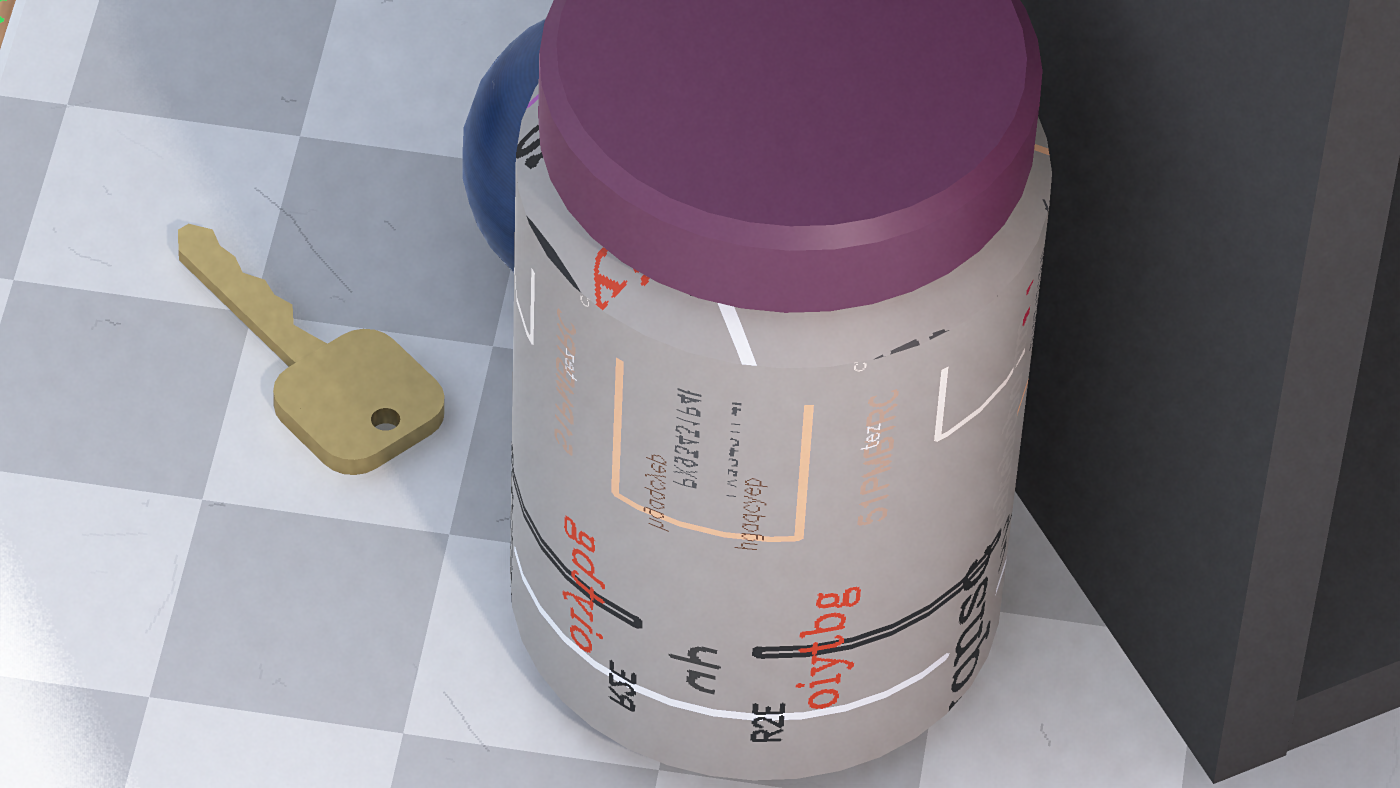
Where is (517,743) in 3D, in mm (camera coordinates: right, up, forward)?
(-24, -46, 748)

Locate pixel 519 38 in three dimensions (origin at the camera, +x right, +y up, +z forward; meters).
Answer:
(-0.025, 0.049, 0.782)

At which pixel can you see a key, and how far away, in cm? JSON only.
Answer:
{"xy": [324, 375], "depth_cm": 78.3}

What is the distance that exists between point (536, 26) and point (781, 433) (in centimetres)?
11.6

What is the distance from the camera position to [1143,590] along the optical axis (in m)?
0.748

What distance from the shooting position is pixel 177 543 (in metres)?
0.768

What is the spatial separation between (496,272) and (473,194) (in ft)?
0.076

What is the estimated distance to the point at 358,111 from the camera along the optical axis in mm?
820

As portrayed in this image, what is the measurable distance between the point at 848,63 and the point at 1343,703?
125 mm

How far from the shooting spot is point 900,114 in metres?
0.675

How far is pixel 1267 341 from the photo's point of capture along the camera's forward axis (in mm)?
686

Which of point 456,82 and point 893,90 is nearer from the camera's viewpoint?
point 893,90

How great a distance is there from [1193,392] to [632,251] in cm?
8.1

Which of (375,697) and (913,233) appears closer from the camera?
(913,233)

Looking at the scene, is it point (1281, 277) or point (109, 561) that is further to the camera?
point (109, 561)

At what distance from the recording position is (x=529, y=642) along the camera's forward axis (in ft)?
2.454

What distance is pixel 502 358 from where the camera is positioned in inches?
31.13

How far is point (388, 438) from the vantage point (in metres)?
0.776
